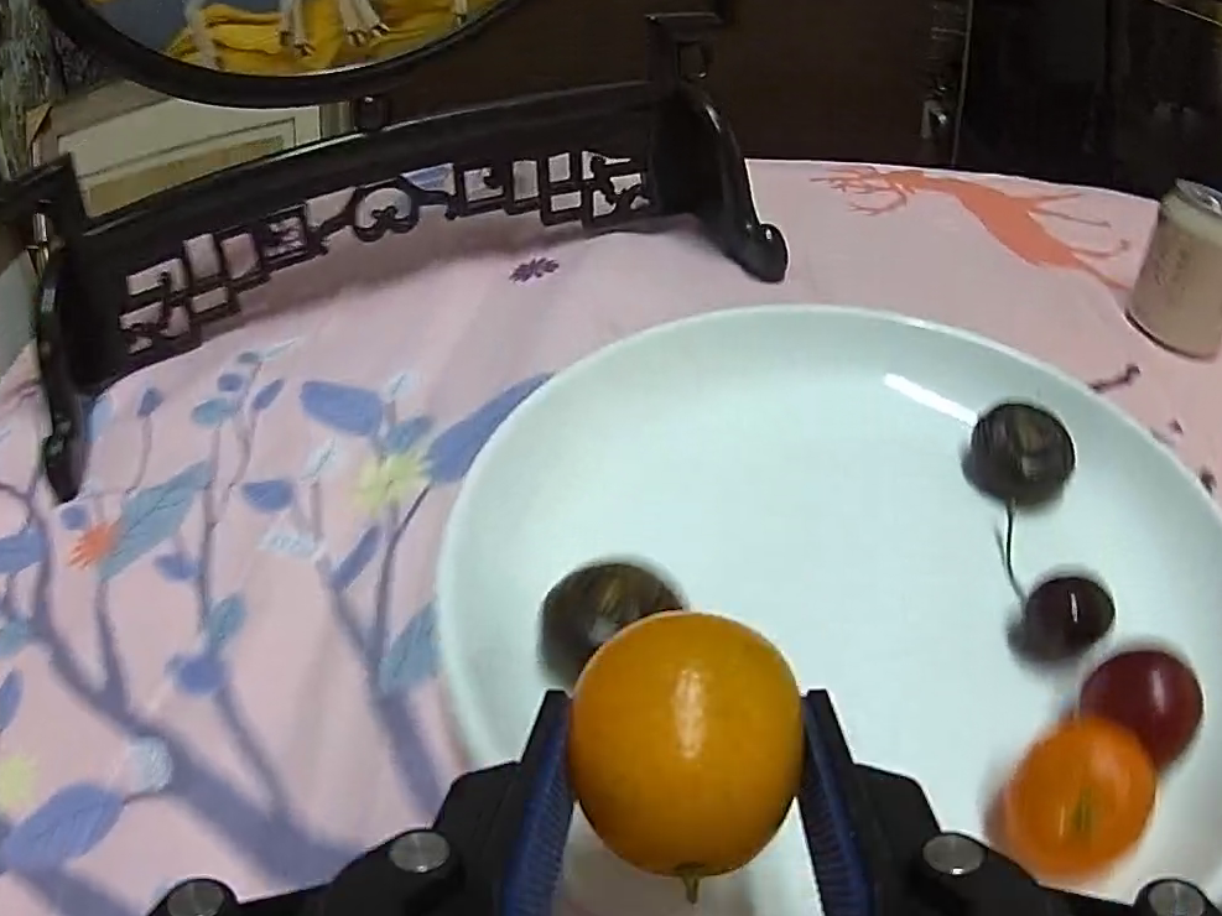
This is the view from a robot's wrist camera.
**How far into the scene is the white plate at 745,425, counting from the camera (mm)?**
Close to 280 mm.

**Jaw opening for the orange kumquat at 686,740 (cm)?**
Somewhere near 3.6 cm.

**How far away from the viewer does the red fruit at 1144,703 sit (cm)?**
16.3 cm or so.

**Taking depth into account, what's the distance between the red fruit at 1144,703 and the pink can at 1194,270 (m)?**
I get 0.297 m.

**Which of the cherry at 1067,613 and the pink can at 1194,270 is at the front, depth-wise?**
It's the cherry.

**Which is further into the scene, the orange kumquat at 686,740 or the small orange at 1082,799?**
That's the small orange.

